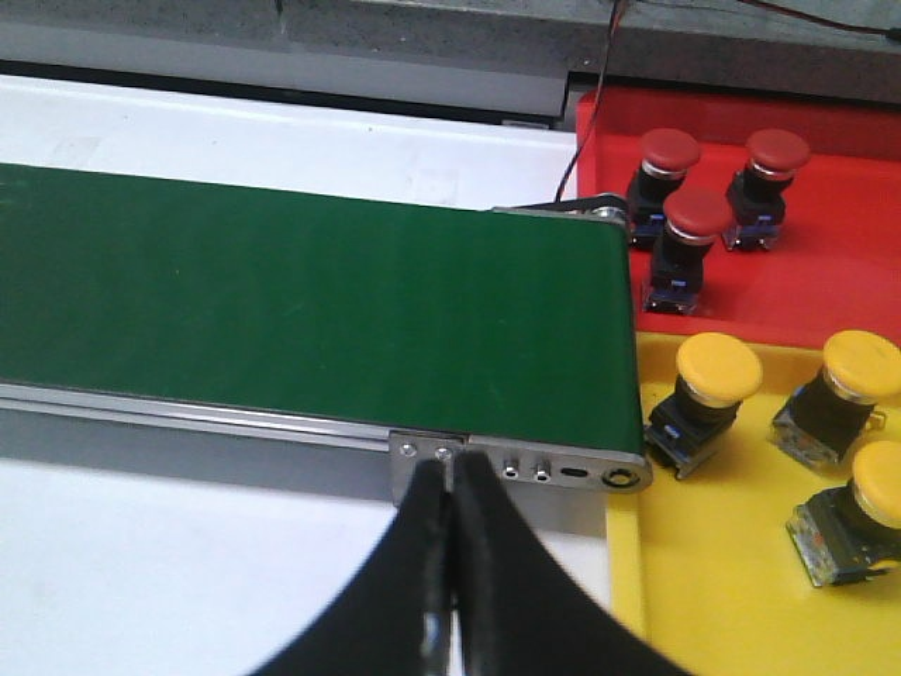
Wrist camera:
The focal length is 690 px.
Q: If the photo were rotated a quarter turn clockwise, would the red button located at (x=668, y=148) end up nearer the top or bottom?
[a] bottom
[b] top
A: a
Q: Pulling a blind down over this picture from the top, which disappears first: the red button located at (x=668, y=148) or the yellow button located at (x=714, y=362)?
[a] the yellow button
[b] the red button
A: b
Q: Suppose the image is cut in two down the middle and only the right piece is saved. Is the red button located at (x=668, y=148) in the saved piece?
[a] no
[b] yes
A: b
